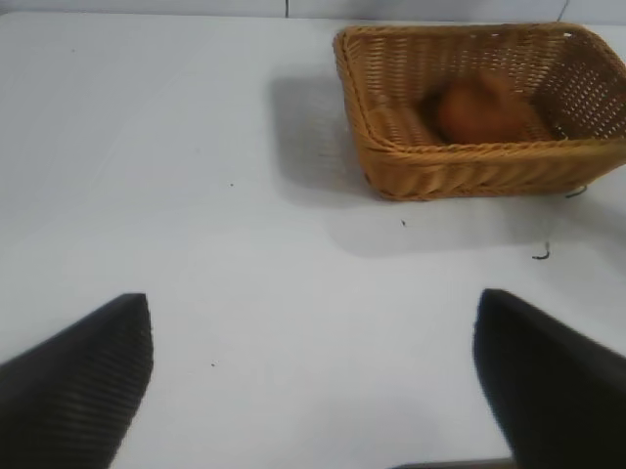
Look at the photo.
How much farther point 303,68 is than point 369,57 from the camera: 9 centimetres.
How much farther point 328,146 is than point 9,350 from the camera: 16 centimetres.
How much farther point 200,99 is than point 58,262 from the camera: 14 centimetres.
